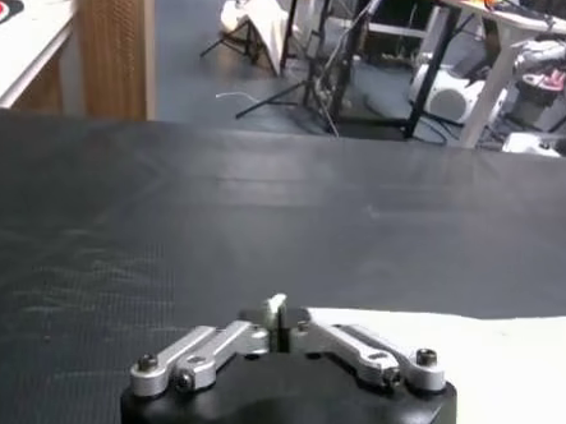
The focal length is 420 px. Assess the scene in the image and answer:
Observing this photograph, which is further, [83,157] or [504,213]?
[504,213]

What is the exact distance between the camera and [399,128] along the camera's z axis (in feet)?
8.217

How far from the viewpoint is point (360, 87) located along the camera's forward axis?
119.06 inches

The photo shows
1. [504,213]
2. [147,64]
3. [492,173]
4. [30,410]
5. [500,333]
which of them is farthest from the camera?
[147,64]

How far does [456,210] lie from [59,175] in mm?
306

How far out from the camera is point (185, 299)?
22.1cm

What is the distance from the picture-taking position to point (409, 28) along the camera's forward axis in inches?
137.01

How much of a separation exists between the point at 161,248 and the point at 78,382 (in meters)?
0.092

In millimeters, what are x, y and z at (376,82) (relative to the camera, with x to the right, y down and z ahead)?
(691, -969, 3191)

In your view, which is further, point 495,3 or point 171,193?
point 495,3

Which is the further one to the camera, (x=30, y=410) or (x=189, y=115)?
(x=189, y=115)

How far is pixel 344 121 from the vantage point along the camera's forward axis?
2374 mm

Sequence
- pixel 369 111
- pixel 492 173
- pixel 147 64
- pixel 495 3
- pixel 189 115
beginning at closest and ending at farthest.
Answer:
pixel 492 173 < pixel 147 64 < pixel 495 3 < pixel 189 115 < pixel 369 111

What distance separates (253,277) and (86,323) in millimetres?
93

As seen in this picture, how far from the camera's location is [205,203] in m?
0.291

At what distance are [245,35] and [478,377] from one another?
10.935 ft

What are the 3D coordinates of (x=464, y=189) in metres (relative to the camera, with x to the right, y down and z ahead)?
(0.159, -0.020, 0.380)

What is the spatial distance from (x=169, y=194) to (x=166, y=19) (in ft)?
12.678

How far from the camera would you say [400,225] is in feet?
1.045

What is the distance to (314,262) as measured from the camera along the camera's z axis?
0.878ft

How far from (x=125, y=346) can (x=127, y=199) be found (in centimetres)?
11.6

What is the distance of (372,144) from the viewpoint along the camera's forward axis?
41.6 centimetres

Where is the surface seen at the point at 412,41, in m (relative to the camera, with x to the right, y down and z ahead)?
(1.081, -1.436, 3.605)
